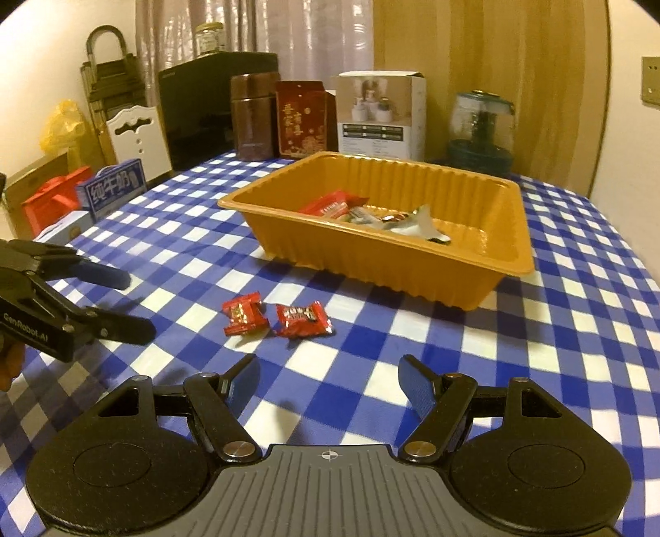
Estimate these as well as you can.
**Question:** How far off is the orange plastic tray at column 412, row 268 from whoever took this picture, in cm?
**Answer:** 22.6 centimetres.

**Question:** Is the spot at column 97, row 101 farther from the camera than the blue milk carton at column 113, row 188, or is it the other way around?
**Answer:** The spot at column 97, row 101.

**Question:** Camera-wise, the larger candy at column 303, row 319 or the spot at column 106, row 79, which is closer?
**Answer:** The larger candy at column 303, row 319.

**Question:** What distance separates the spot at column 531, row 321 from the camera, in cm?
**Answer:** 21.9 centimetres.

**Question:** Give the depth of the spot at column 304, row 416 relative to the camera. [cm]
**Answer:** 16.9 centimetres.

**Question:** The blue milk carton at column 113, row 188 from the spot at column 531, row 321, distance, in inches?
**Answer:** 41.0 inches.

